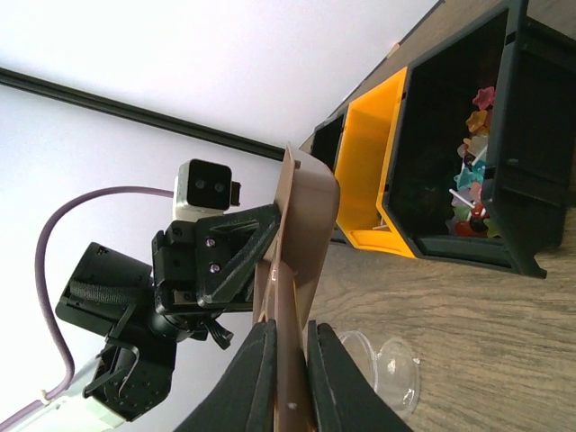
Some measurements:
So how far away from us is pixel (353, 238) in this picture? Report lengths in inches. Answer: 17.2 in.
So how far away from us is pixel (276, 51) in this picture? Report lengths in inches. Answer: 24.5 in.
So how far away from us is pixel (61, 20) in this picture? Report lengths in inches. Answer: 24.3 in.
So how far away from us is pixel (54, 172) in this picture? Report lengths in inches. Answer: 31.5 in.
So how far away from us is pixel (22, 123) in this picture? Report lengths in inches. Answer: 31.1 in.
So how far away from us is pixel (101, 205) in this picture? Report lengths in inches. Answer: 32.4 in.
